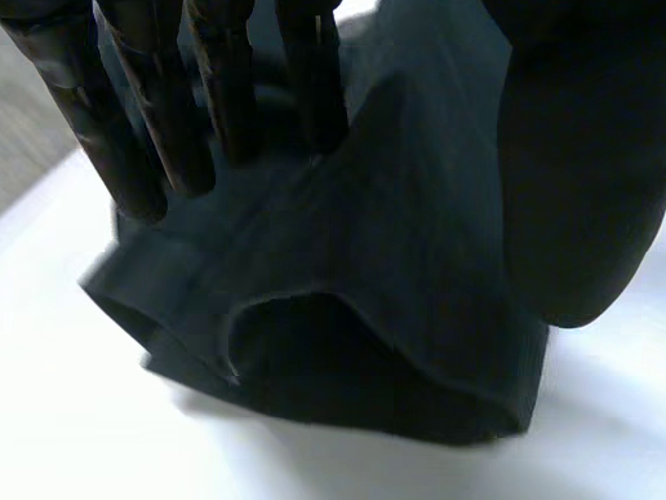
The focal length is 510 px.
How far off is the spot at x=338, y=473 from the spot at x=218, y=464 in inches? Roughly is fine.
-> 2 in
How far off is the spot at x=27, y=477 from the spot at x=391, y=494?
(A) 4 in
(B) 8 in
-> (B) 8 in
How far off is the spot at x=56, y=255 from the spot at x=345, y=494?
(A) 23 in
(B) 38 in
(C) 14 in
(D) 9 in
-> (C) 14 in
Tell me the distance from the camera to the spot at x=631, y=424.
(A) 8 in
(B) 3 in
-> (A) 8 in
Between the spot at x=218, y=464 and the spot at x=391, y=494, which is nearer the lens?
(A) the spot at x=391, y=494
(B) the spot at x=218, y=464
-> (A) the spot at x=391, y=494
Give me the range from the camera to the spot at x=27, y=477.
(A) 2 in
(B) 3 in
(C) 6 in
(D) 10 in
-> (D) 10 in
